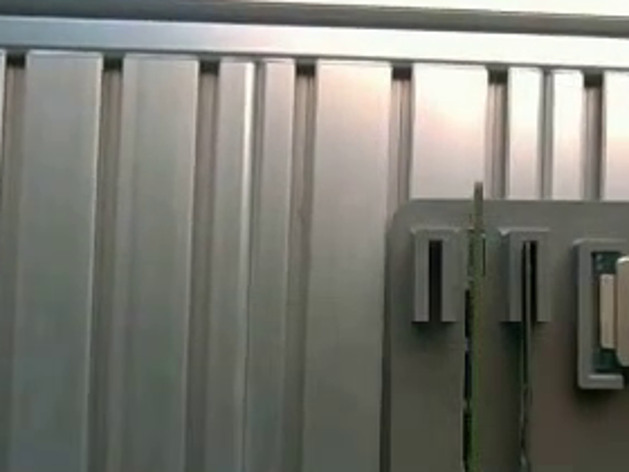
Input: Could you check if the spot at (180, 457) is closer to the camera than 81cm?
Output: yes
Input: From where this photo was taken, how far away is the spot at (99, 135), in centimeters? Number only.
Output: 38.1
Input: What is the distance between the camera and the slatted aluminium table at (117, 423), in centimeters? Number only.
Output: 36.6
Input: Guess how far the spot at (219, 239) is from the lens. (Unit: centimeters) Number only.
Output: 37.1
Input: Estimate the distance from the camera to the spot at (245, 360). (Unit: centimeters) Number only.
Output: 36.4
